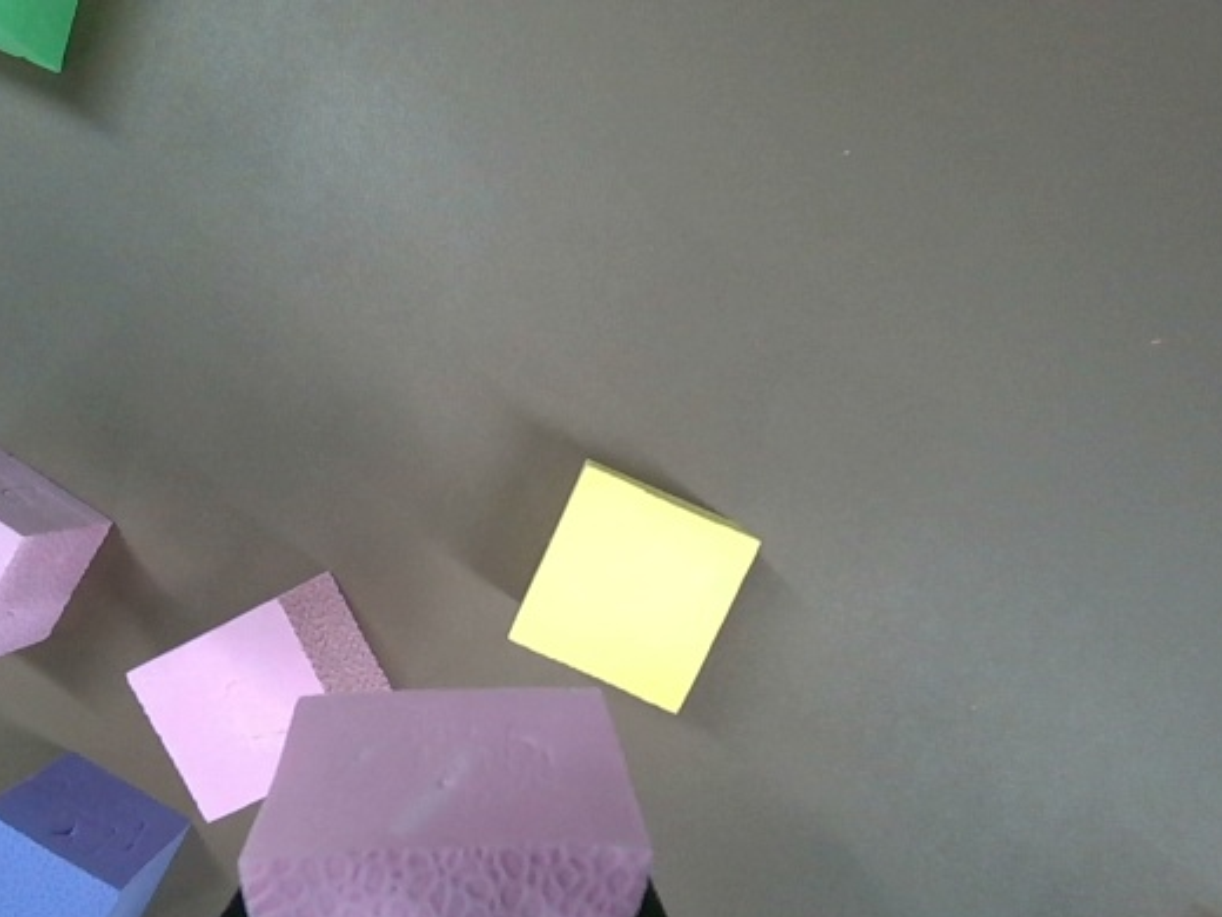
### If a robot misplaced the lilac block located at x=447, y=852 onto the yellow block located at x=640, y=574's location, which direction in the image fixes it, right or left?
left

### Does reaching the lilac block located at x=447, y=852 with the camera take a longer move than reaching the yellow block located at x=640, y=574?
no

### In standard image pixel coordinates, would the check x(the lilac block located at x=447, y=852) < x(the yellow block located at x=640, y=574) pass?
yes

### If a scanner read this picture from top to bottom, which of the yellow block located at x=640, y=574 or the lilac block located at x=447, y=852 would get scanned first?
the yellow block

